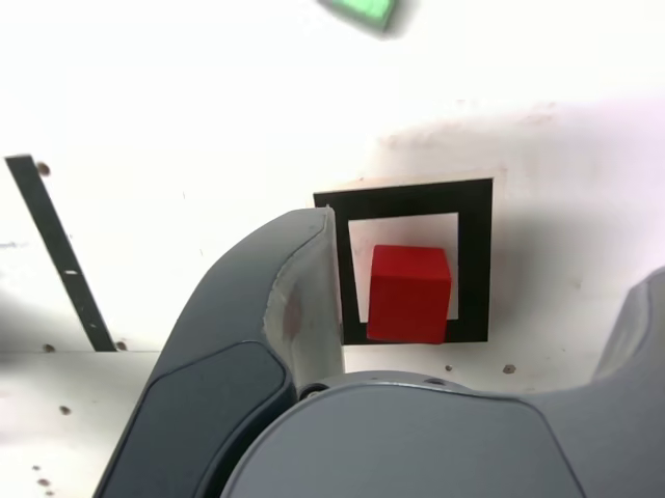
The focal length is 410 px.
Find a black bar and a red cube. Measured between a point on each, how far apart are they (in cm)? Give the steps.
Black bar: at (22, 165), depth ≈ 25.0 cm
Red cube: at (411, 282), depth ≈ 20.3 cm
Difference in the image plane ≈ 24.3 cm
Depth difference = 25.0 − 20.3 = 4.7 cm
Total distance = √(difference in the image plane² + depth difference²) = √(24.3² + 4.7²) = 24.8 cm
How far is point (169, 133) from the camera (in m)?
0.228
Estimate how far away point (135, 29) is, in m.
0.208
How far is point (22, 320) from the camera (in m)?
0.306
